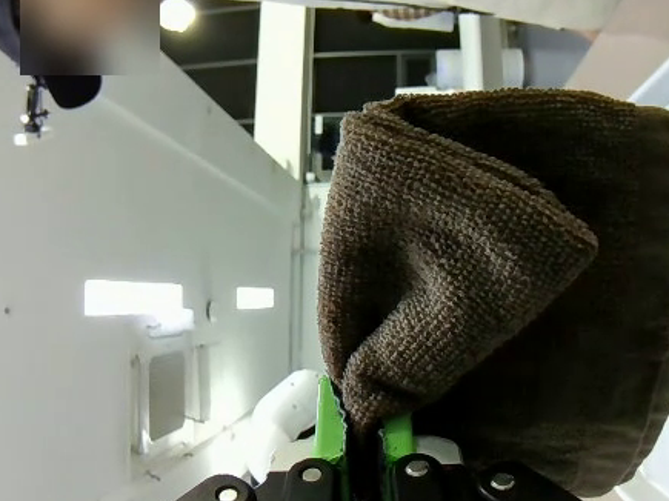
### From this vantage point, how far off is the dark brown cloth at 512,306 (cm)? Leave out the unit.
10.6

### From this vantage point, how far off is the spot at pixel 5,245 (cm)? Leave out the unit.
199.3

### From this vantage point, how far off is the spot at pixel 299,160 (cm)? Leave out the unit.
523.3

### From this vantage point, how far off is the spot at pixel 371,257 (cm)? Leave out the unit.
11.9

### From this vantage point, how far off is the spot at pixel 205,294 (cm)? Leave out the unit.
361.8

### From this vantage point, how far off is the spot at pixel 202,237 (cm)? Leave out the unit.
360.4

